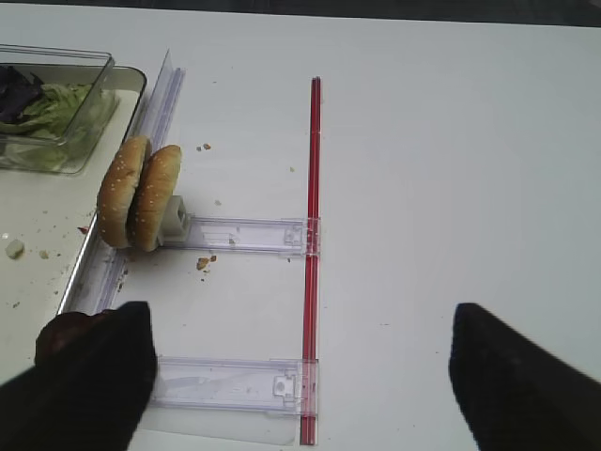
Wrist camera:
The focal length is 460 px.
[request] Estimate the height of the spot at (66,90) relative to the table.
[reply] Approx. 0.027 metres.
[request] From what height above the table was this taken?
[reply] Approx. 0.344 metres.
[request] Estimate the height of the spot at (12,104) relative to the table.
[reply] Approx. 0.034 metres.
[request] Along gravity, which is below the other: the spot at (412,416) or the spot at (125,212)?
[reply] The spot at (412,416).
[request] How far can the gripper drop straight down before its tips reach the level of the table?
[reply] Approx. 0.229 metres.
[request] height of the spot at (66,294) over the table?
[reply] Approx. 0.015 metres.
